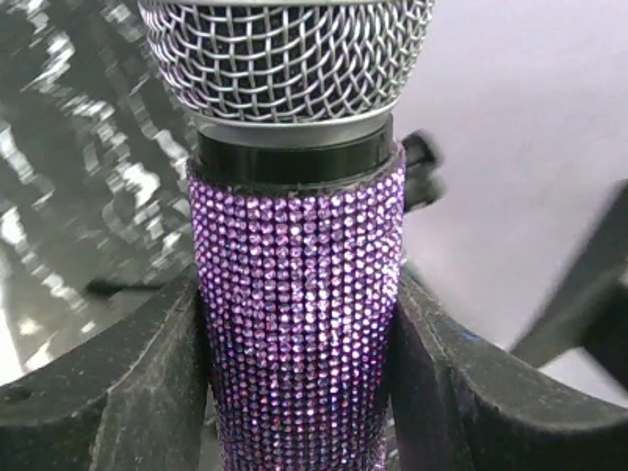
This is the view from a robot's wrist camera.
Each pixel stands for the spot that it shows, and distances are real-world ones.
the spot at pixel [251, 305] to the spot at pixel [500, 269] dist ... 65 cm
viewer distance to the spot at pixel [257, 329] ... 10 cm
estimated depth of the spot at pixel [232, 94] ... 10 cm
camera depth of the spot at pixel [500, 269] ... 72 cm
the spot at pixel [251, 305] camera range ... 11 cm
